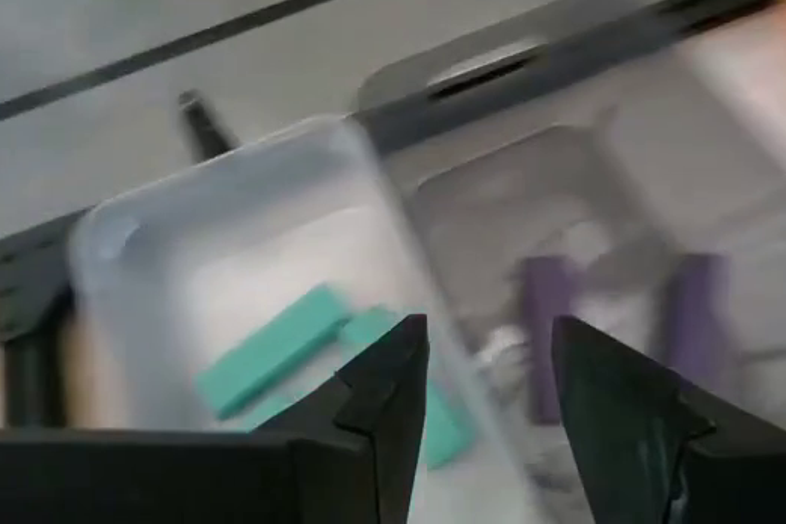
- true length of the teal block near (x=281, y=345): 7.8 cm
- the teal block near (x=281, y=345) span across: 2.5 cm
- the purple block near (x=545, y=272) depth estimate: 23.9 cm
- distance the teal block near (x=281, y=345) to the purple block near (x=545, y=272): 13.1 cm
